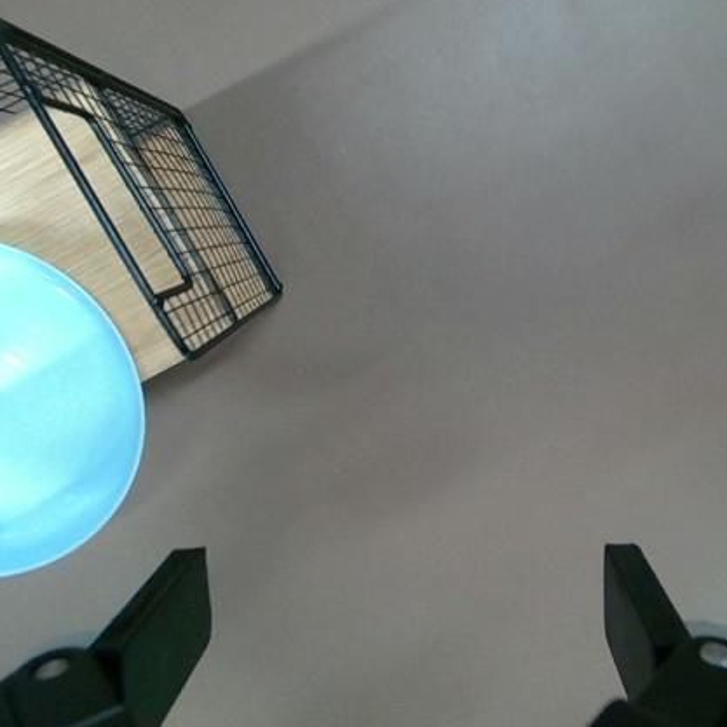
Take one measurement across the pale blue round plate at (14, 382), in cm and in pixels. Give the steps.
Actual size ≈ 17.1 cm
Edge pixels: (16, 250), (16, 572)
Size in pixels = 572 − 250 = 322 px
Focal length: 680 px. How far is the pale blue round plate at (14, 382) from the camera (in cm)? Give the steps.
Depth = focal length × actual size ÷ size in pixels = 680 × 17.1 ÷ 322 = 36.1 cm
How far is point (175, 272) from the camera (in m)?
0.36
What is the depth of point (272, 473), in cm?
55.0
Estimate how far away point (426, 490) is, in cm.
56.2
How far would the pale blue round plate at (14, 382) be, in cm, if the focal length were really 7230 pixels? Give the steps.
Depth = focal length × actual size ÷ size in pixels = 7230 × 17.1 ÷ 322 = 384.0 cm
